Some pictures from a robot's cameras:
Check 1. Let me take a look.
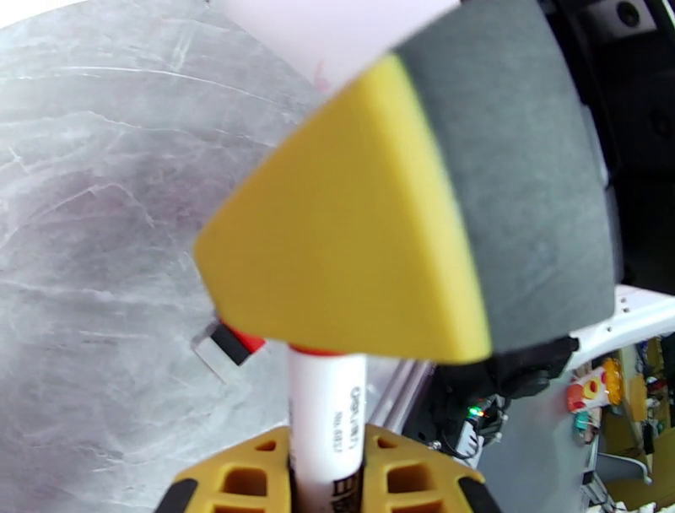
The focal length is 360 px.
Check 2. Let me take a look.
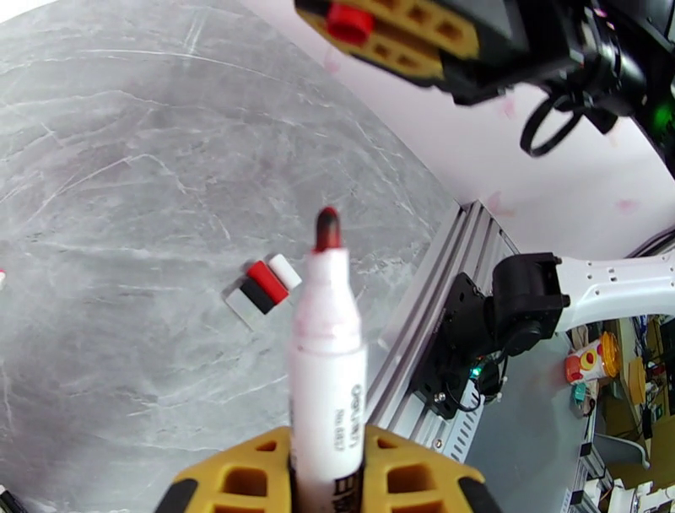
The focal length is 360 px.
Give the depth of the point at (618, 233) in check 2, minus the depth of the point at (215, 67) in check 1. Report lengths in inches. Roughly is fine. 4
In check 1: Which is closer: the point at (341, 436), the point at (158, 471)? point at (341, 436)
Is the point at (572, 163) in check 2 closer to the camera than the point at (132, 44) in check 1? no
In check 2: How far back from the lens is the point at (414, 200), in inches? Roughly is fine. 19
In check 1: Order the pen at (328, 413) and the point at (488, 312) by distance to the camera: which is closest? point at (488, 312)
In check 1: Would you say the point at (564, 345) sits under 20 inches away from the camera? yes
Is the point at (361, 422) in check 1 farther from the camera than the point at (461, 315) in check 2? no
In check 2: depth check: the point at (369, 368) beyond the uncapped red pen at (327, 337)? yes
